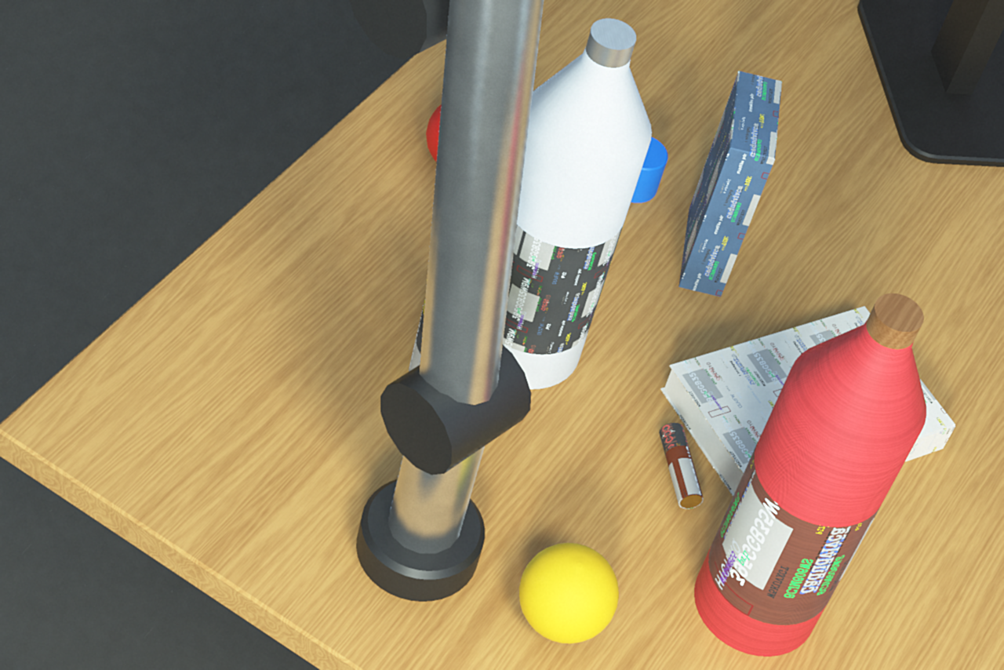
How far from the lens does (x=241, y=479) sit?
140.9 cm

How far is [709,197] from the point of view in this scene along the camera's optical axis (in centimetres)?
154.4

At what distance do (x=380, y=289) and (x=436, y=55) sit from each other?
27.8cm

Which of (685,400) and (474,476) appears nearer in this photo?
(474,476)

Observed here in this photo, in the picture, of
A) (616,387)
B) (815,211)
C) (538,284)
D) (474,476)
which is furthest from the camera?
(815,211)

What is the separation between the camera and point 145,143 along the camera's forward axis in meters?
2.444

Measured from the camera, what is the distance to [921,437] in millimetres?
1511

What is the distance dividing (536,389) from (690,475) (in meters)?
0.135

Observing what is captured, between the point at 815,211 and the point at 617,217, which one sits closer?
the point at 617,217

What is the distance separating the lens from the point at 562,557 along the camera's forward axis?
1336 mm

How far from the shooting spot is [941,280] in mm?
1665

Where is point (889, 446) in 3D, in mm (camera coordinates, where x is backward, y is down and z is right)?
(-1221, 67, 233)

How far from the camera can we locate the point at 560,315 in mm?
1449

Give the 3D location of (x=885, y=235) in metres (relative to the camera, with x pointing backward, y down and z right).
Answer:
(-1.688, -0.083, 0.319)

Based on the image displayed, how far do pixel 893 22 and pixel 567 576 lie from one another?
2.505ft

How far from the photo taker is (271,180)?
8.015 feet

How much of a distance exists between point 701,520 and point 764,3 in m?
0.602
